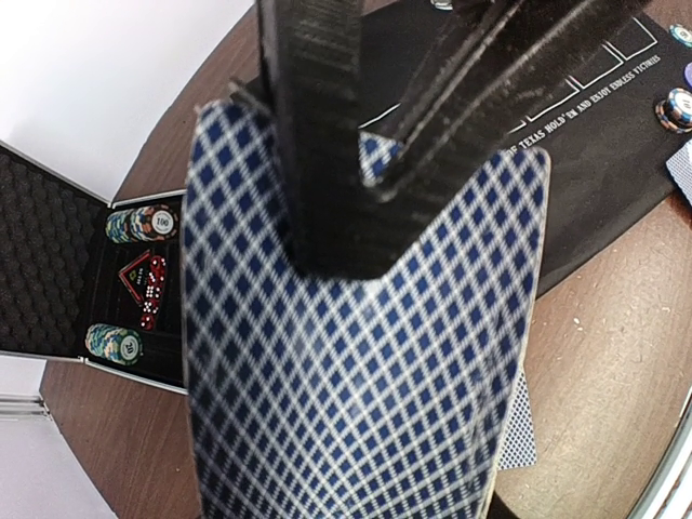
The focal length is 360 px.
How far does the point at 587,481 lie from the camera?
0.208 metres

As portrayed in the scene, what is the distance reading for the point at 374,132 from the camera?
13.07 inches

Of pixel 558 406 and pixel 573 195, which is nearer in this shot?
pixel 558 406

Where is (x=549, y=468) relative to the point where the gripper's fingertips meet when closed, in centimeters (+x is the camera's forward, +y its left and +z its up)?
(12.8, -14.6, -9.9)

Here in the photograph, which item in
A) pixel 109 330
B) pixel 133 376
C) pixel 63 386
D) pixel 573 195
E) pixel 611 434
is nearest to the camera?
pixel 611 434

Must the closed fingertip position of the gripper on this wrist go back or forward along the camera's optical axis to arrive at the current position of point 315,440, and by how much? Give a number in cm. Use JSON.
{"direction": "back", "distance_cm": 4.1}

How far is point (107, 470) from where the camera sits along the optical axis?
0.341m

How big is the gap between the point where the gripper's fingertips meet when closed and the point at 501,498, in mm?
212

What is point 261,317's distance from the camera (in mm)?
52

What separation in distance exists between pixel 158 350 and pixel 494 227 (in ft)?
1.261

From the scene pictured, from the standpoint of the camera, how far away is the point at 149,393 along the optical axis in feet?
1.129

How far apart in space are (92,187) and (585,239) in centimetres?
59.1

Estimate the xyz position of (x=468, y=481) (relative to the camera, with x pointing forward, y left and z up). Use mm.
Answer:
(53, -19, -36)

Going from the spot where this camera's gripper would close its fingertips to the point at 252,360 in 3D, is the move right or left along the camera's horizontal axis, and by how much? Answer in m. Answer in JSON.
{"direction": "left", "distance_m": 0.016}

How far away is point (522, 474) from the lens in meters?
0.226

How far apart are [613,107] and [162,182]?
1.715ft

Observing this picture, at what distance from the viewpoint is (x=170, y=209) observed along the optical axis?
14.54 inches

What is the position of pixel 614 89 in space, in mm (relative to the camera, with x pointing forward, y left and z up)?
(268, -257, 180)

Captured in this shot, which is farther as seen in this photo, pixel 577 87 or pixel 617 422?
pixel 577 87

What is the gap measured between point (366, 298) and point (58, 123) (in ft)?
1.685

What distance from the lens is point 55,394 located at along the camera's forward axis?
0.404m

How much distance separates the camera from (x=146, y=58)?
1.293ft

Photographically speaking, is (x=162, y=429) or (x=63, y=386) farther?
(x=63, y=386)

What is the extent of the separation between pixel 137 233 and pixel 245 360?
1.264 feet

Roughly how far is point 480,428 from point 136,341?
398 mm

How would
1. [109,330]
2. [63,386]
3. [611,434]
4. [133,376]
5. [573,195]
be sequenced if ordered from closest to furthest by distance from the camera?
[611,434]
[573,195]
[133,376]
[109,330]
[63,386]

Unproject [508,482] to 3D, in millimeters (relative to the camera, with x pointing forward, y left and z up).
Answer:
(228, -116, -162)
